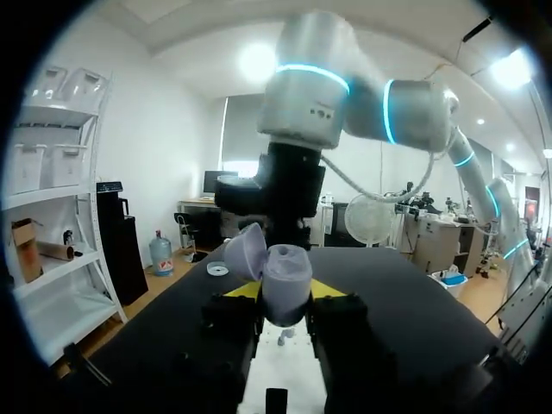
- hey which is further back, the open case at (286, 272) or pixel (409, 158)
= pixel (409, 158)
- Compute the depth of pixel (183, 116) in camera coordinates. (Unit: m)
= 2.002
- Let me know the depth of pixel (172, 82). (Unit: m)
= 1.602
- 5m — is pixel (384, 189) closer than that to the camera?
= yes
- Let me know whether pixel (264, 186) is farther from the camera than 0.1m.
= yes
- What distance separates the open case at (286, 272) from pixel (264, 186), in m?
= 0.102
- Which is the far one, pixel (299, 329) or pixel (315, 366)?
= pixel (299, 329)
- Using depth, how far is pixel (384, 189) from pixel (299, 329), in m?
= 2.812
